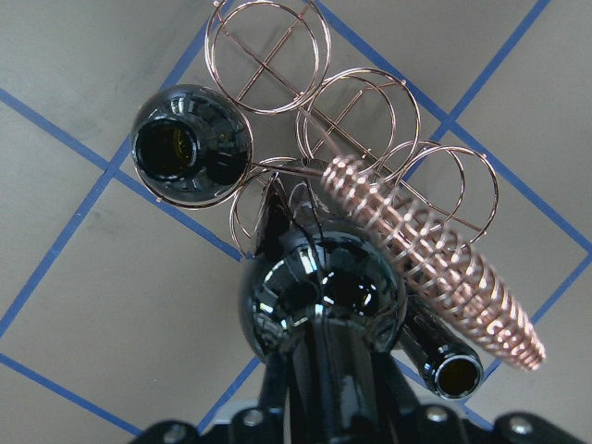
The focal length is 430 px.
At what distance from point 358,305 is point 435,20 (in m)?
0.341

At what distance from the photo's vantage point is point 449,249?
0.195 m

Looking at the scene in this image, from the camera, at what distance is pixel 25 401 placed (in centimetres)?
46.2

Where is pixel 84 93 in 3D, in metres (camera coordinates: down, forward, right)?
(-0.115, 0.392, -0.199)

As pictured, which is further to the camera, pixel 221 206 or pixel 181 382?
pixel 181 382

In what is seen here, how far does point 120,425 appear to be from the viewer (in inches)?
18.85

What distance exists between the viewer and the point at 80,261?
429 mm

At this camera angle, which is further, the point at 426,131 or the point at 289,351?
the point at 426,131

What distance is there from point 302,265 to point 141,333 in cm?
34.4

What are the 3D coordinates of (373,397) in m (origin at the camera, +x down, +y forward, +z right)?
(0.052, 0.124, 0.021)

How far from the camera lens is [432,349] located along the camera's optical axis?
21.7cm

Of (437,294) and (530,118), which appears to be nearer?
(437,294)

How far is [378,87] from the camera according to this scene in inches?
16.22

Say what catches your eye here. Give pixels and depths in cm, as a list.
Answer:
- coiled handle [435,267]: 19.3 cm
- held bottle [319,302]: 16.1 cm

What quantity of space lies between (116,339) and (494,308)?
39.3 cm

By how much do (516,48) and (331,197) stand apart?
310 millimetres

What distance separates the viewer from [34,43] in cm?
37.8

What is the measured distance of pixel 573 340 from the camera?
503 millimetres
